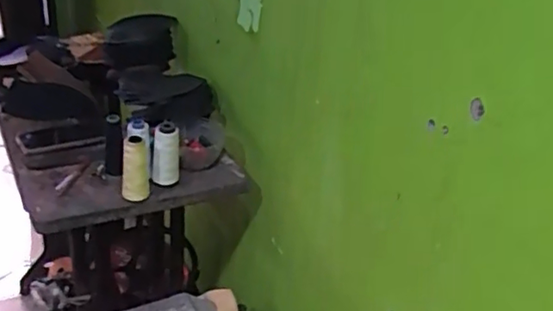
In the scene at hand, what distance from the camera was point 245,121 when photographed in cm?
126.1

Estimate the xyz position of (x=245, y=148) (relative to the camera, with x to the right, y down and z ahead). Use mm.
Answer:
(-65, -14, 1275)

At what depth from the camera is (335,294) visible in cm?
100.7

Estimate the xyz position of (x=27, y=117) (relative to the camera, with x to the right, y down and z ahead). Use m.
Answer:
(-0.503, -0.077, 1.231)

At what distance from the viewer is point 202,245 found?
1456 mm

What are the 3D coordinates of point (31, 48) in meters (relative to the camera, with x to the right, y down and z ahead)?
(-0.530, -0.231, 1.319)

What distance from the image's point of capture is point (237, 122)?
128.8 cm

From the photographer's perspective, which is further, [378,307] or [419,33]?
[419,33]

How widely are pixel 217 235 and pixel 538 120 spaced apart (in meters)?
0.917

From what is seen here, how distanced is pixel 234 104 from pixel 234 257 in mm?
325

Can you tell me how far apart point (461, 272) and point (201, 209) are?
744 millimetres

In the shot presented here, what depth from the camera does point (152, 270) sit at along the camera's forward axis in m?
1.522

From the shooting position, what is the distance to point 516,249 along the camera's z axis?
649mm

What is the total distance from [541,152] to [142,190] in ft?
2.175

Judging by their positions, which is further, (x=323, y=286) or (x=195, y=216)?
(x=195, y=216)

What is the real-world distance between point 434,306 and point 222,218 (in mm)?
653

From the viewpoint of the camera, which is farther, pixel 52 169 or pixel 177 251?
pixel 177 251

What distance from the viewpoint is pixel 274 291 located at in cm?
121.9

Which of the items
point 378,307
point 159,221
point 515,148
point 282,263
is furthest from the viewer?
point 159,221

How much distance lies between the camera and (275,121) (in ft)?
3.864

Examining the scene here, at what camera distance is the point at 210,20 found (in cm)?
135.0

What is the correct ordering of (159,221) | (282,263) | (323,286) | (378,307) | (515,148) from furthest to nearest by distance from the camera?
(159,221), (282,263), (323,286), (378,307), (515,148)

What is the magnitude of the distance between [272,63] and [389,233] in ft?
1.458
